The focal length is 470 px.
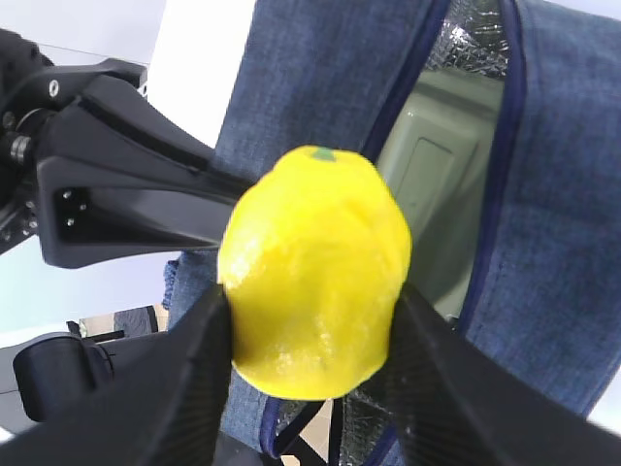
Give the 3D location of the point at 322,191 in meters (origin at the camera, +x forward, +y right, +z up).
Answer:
(0.106, 0.002, 0.005)

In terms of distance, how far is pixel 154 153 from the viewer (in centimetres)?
17.0

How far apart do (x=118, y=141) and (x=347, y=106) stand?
8.4cm

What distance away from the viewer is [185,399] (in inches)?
3.04

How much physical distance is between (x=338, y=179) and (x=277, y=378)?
0.05 meters

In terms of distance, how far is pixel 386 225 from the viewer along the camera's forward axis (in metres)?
0.11

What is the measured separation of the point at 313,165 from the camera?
114 mm

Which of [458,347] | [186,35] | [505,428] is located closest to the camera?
[505,428]

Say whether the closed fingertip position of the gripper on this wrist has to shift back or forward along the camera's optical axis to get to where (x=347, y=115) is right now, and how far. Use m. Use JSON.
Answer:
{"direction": "forward", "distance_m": 0.029}

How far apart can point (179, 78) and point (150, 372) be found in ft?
1.92

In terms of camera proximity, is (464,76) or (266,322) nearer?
(266,322)

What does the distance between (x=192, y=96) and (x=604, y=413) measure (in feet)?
1.69

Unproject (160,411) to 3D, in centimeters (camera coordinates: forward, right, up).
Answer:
(6.8, -2.2, -2.8)

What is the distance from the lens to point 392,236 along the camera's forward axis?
110 mm

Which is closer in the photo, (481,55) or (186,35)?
(481,55)

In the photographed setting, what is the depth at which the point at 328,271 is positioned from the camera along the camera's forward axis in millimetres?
104

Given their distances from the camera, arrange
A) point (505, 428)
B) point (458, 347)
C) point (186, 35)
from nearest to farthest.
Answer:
point (505, 428), point (458, 347), point (186, 35)

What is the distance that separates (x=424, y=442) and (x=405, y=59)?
4.05 inches

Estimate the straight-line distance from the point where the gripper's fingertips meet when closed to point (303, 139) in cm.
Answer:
6.2

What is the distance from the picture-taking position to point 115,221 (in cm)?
18.8

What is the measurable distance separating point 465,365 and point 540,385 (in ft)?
0.31

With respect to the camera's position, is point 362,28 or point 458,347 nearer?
point 458,347

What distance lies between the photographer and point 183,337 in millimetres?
91

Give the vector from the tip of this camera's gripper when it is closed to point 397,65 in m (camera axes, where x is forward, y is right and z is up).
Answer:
(0.021, 0.026, 0.070)

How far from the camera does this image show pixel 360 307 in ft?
0.35

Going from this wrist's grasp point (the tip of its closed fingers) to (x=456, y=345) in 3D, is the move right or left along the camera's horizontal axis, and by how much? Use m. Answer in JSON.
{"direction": "right", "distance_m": 0.028}

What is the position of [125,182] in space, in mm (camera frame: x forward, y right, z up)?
(168, -66, 12)
